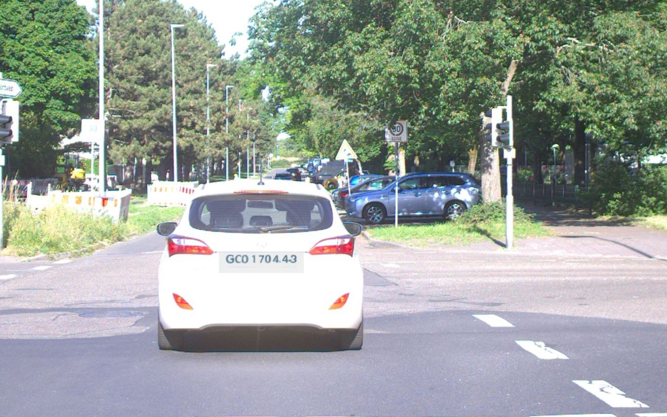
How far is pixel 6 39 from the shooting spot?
259 ft

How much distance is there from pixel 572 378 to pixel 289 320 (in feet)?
7.50

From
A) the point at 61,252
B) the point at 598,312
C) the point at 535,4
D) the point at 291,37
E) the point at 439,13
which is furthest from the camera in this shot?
the point at 291,37

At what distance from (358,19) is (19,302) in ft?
72.8

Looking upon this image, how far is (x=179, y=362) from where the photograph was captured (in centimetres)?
1364

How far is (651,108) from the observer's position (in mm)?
39390

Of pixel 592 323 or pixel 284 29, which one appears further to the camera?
pixel 284 29

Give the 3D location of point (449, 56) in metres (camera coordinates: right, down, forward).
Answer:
(2.75, -3.56, 38.89)

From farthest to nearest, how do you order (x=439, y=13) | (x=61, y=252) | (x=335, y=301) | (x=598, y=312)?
(x=439, y=13), (x=61, y=252), (x=598, y=312), (x=335, y=301)

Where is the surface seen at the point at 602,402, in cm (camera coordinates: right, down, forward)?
(183, 131, 1122)

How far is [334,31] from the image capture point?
42393 millimetres

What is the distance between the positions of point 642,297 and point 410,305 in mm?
3319

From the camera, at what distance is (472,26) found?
45.5 m

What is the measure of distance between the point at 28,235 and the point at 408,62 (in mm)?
10427

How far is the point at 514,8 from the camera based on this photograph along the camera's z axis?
4220cm

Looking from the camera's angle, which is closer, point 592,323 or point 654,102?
point 592,323

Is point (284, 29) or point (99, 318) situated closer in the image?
point (99, 318)

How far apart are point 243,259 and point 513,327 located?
4389 mm

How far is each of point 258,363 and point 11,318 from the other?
540 centimetres

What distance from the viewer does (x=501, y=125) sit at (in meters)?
43.0

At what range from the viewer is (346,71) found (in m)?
42.2

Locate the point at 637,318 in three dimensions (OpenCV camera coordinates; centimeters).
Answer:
(331, 119, 1791)

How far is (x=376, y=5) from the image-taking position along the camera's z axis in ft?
136
